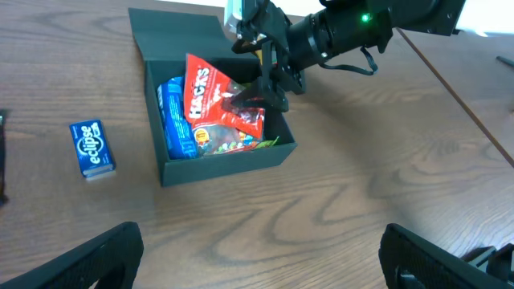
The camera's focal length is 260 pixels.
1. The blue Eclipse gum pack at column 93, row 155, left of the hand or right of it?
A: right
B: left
B
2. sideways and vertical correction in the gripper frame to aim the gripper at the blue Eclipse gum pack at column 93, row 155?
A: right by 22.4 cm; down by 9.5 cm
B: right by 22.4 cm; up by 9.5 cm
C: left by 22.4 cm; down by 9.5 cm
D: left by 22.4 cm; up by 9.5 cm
C
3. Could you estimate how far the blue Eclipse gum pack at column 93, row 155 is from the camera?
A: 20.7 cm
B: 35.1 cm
B
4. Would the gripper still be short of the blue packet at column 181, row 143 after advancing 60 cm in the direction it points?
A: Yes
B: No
B
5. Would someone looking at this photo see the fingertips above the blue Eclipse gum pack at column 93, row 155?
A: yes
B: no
B
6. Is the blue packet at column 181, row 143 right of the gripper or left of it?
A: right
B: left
B
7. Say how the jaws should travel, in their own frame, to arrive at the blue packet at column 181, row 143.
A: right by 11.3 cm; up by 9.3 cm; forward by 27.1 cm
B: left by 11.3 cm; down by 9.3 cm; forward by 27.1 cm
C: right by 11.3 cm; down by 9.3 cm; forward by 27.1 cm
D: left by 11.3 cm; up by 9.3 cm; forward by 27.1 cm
B
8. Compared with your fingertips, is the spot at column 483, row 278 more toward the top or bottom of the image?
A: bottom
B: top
A
